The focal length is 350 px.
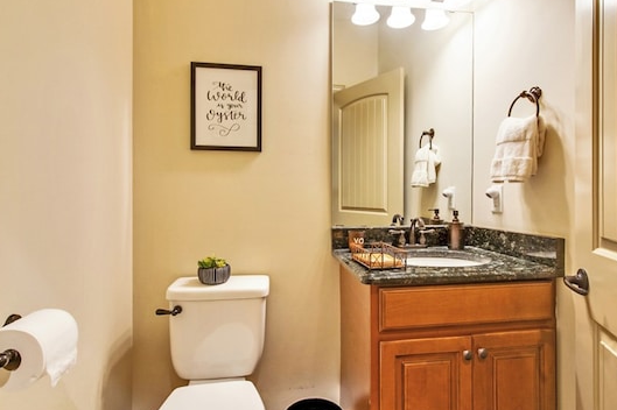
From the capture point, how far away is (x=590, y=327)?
2.74ft

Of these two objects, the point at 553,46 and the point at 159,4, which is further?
the point at 159,4

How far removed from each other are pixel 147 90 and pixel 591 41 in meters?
1.62

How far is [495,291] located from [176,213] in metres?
1.35

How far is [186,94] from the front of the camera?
63.1 inches

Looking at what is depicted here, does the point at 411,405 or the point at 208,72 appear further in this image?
the point at 208,72

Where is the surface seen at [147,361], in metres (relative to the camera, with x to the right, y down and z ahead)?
(-0.72, 0.71, 1.63)

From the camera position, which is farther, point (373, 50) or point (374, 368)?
point (373, 50)

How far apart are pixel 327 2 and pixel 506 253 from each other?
143 cm

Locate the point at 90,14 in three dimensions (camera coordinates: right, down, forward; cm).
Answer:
(-72, -63, 117)

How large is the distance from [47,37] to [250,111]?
0.80 m

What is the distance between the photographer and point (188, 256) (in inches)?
64.1

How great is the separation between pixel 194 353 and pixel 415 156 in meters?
1.35

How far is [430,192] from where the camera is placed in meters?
1.76

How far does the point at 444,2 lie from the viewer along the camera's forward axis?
5.48 feet

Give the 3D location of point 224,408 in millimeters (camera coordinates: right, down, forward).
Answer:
(-276, 674, 1181)

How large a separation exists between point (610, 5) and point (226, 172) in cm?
142

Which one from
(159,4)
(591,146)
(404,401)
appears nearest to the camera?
(591,146)

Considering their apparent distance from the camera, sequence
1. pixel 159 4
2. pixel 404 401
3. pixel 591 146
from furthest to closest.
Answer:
pixel 159 4 > pixel 404 401 > pixel 591 146

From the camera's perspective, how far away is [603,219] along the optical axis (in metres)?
0.79

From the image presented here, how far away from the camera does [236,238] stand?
1.64 metres

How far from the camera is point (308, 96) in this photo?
1656 millimetres

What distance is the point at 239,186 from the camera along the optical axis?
1.64 meters
